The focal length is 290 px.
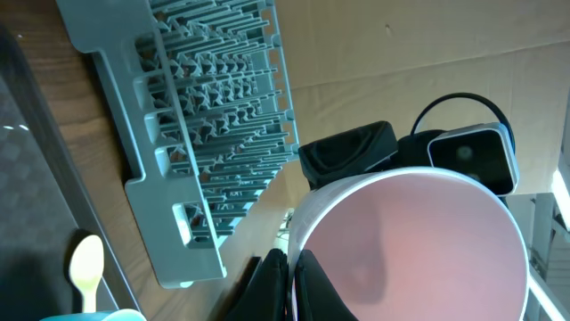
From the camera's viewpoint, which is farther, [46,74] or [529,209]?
[529,209]

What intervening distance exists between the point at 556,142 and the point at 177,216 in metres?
0.931

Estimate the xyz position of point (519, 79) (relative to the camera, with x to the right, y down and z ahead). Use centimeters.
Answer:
(57.9, -20.2, 71.4)

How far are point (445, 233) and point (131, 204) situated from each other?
356 millimetres

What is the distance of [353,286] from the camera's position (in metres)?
0.131

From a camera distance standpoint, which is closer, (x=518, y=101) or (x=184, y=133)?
(x=184, y=133)

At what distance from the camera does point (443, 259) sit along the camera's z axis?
0.119 metres

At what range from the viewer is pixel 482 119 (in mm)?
769

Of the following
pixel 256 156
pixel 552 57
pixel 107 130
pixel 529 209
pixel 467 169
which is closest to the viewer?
pixel 467 169

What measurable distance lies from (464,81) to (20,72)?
0.858 meters

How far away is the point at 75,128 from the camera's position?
300mm

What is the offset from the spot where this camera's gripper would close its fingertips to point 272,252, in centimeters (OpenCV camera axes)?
(-0.3, -0.6, -0.9)

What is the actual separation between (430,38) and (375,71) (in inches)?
5.95

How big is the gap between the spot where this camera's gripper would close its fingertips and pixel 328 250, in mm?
42

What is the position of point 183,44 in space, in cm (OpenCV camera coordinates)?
(-15.9, -17.8, 43.9)

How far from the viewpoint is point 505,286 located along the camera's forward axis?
102 millimetres

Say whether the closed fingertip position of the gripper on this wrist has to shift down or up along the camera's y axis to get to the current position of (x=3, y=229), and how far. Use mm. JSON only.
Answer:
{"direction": "down", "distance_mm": 22}

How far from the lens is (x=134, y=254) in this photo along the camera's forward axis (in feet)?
1.183

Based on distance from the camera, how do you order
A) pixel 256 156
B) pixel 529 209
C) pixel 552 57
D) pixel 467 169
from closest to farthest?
pixel 467 169 → pixel 256 156 → pixel 552 57 → pixel 529 209

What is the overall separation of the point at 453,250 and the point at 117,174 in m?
0.356

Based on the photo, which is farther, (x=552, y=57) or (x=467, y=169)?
(x=552, y=57)

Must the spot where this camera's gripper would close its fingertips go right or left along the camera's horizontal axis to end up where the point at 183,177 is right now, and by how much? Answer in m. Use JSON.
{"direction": "left", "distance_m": 0.118}

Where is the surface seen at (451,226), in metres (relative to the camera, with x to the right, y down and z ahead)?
(0.065, 0.026, 0.113)

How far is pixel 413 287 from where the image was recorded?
0.404 ft

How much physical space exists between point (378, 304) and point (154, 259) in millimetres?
343

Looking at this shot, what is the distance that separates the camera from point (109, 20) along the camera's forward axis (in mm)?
289

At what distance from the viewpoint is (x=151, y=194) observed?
34.9 cm
